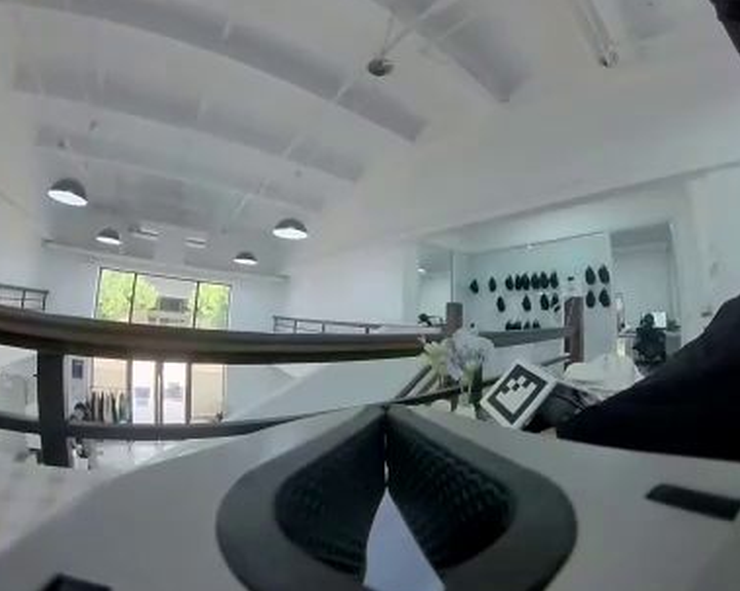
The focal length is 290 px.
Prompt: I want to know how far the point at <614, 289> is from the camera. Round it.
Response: About 133 inches.

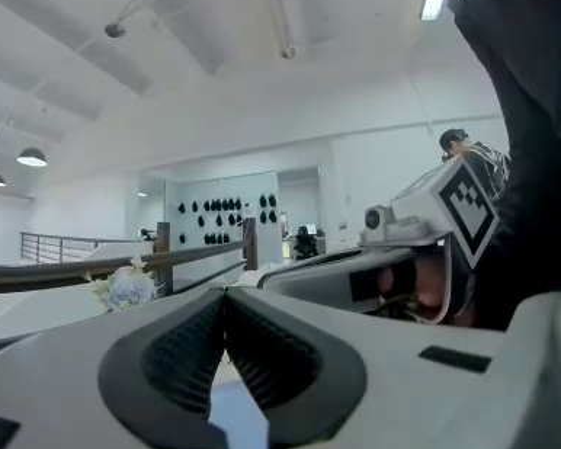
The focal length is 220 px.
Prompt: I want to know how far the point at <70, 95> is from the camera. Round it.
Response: About 92 inches.

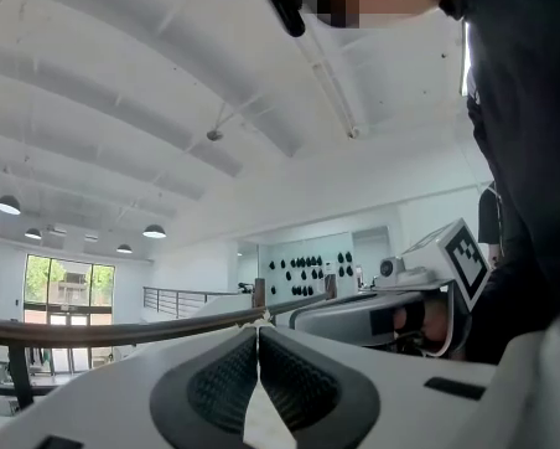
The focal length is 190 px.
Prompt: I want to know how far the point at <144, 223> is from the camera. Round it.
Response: About 210 inches.

